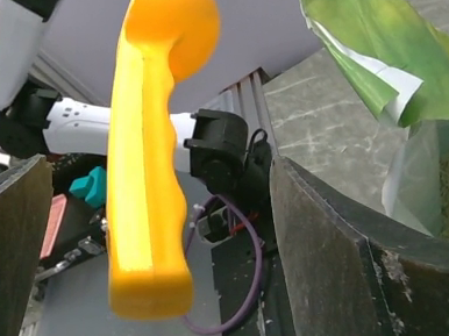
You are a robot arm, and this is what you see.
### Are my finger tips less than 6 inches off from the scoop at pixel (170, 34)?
Yes.

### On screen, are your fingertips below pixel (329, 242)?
No.

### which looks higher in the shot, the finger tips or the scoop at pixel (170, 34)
The scoop at pixel (170, 34).

